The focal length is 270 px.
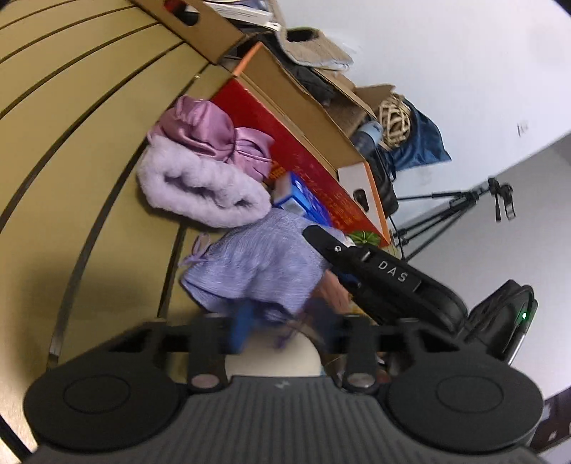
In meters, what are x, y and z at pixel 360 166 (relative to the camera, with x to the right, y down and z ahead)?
(0.160, -0.150, 0.529)

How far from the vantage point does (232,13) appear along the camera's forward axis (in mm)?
292

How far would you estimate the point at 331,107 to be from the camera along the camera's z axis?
622 mm

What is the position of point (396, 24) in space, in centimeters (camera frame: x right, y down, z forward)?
(41.6, -79.2, 67.6)

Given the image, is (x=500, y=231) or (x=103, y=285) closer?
(x=103, y=285)

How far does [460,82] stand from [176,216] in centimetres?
123.9

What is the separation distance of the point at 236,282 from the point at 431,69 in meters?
1.142

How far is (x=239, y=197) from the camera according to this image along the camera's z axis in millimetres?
180

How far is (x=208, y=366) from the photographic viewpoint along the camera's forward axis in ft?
0.219

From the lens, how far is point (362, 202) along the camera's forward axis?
1.550 ft

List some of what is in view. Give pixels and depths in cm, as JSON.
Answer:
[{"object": "red box", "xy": [303, 157], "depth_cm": 27.8}, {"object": "lilac knit cloth", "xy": [257, 264], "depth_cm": 18.2}]

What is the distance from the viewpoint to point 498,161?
109.7 cm

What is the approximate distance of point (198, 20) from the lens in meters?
0.283

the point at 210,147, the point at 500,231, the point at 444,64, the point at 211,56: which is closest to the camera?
the point at 210,147

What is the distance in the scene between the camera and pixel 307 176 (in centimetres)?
29.8

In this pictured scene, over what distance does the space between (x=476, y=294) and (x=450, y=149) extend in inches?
50.27

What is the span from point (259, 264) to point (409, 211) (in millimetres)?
1451

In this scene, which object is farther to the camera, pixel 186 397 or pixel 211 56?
pixel 211 56
